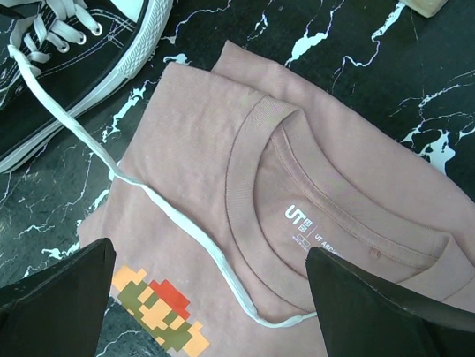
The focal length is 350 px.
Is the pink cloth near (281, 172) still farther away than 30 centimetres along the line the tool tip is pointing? no
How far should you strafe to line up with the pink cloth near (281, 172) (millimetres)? right: 54
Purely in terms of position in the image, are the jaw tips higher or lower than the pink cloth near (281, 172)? lower
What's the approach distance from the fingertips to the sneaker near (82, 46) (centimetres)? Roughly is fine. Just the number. 19
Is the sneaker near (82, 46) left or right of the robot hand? left
